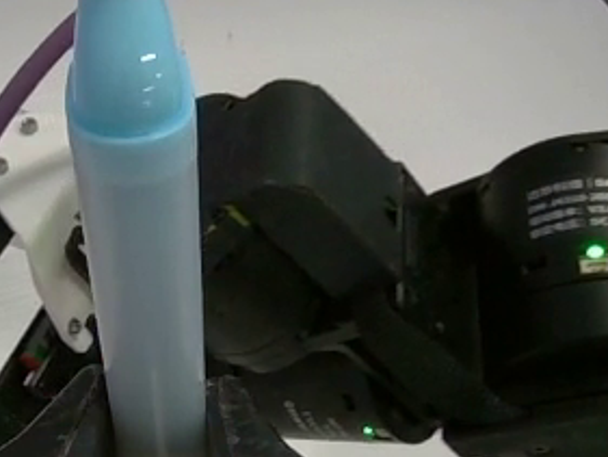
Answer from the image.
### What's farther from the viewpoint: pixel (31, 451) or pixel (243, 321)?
Pixel (243, 321).

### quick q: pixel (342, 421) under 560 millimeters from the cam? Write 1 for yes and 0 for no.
1

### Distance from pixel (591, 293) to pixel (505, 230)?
32 millimeters.

